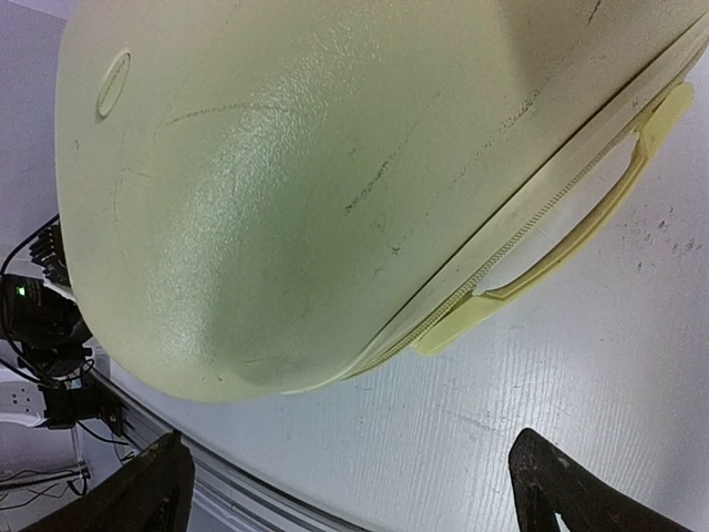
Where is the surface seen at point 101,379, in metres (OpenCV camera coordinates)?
(-0.475, 0.217, 0.610)

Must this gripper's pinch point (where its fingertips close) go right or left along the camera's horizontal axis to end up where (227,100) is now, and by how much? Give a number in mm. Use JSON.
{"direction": "left", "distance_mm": 27}

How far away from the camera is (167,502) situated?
80mm

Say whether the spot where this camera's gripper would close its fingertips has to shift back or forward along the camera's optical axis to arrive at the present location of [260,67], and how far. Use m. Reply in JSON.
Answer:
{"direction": "back", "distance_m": 0.021}

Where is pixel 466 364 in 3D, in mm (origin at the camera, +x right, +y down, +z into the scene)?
(90, 73, 272)

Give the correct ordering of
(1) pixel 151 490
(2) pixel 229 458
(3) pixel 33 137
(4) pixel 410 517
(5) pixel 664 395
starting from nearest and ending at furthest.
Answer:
1. (1) pixel 151 490
2. (5) pixel 664 395
3. (4) pixel 410 517
4. (2) pixel 229 458
5. (3) pixel 33 137

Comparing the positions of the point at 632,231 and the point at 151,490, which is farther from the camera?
the point at 632,231

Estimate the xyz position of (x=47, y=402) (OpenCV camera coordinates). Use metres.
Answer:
(-0.501, 0.226, 0.471)

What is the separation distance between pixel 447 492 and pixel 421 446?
4.8 cm

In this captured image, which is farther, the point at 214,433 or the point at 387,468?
the point at 214,433

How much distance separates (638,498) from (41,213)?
1.002m

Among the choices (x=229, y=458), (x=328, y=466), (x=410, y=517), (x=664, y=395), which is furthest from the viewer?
(x=229, y=458)

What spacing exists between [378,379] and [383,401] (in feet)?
0.065

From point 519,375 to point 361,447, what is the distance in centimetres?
15.4

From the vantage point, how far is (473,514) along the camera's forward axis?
25.6 centimetres

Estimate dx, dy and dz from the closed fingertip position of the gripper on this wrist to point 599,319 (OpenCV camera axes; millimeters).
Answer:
(174, -15, 127)

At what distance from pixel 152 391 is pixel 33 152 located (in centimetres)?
55.9

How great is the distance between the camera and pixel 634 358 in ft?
0.673

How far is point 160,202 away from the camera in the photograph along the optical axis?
9.2 centimetres

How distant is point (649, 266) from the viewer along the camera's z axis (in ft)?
0.665

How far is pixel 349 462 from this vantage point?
322 millimetres

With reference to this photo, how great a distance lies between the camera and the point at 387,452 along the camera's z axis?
30.3cm

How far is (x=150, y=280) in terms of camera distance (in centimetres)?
10.1

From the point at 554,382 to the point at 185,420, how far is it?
17.72 inches

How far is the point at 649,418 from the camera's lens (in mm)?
193

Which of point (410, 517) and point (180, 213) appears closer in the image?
point (180, 213)

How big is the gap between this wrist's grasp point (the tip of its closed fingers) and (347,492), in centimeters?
28.0
